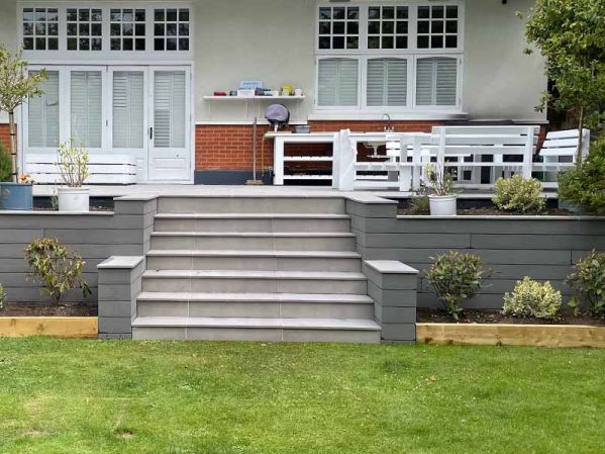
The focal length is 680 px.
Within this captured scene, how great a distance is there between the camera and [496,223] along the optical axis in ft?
23.1

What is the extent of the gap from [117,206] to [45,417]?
2.99 metres

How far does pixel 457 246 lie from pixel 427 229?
35 cm

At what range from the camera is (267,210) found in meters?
7.77

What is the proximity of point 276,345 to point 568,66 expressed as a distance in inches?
167

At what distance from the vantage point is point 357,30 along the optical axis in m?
12.3

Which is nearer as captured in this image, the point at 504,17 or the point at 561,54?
the point at 561,54

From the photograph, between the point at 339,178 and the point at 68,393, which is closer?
the point at 68,393

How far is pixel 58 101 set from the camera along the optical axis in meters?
12.1

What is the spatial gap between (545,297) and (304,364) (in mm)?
2583

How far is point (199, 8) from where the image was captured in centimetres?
1209

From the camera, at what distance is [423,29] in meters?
12.4

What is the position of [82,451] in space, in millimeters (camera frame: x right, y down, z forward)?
(-1173, 1194, 3592)

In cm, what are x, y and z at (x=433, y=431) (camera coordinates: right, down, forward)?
(77, 120, 412)

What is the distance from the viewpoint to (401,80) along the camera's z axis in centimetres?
1239

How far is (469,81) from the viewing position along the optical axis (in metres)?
12.4

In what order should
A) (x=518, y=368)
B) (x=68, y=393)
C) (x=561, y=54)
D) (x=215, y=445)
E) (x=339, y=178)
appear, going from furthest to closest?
(x=339, y=178)
(x=561, y=54)
(x=518, y=368)
(x=68, y=393)
(x=215, y=445)

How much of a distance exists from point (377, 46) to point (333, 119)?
155 centimetres

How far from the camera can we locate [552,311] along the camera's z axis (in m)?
6.56

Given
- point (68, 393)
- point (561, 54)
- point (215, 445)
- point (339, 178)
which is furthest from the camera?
point (339, 178)

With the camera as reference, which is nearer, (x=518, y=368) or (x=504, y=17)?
(x=518, y=368)

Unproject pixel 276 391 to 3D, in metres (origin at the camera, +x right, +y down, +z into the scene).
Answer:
(-0.18, 1.13, 4.74)

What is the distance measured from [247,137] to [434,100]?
3440 millimetres
